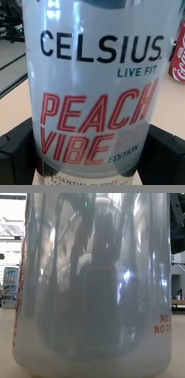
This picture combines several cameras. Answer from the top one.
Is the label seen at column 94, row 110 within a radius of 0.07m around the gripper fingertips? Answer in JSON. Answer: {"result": true}
